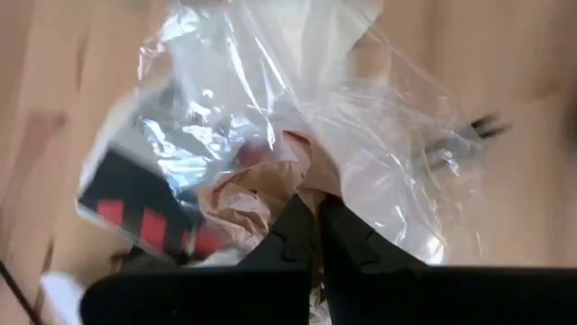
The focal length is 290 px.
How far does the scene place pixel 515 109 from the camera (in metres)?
0.24

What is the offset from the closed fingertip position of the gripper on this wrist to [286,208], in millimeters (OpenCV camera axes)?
(-11, -4, -17)

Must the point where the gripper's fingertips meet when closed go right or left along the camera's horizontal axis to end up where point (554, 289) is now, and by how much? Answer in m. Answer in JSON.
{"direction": "right", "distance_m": 0.022}

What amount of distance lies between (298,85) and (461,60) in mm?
140

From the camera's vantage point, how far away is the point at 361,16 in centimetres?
23.0

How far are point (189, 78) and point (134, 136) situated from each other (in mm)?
58

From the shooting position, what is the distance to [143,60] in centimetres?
22.6

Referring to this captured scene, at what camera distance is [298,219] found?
83 millimetres

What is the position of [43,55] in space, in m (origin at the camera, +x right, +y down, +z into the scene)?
(-0.190, -0.082, 0.224)

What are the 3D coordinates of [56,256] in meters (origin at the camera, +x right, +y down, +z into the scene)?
(-0.171, 0.071, 0.213)

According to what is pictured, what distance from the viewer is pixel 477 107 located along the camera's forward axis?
0.776ft

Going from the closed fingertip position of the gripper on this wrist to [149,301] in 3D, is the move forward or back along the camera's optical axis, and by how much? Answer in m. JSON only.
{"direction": "back", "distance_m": 0.074}

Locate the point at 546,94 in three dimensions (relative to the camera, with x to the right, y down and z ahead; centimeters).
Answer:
(21.6, -5.6, 24.1)

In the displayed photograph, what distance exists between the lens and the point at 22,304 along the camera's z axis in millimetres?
209

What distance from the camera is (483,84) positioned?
23.8 centimetres

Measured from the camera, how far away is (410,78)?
0.23 metres

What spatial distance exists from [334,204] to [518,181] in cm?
22.1

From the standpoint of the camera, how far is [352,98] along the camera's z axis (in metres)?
0.22

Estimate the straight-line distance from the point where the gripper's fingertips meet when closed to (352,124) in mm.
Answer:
124

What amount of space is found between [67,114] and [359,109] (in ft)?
0.73

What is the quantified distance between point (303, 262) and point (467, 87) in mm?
243

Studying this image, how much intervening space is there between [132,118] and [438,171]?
23.4 cm
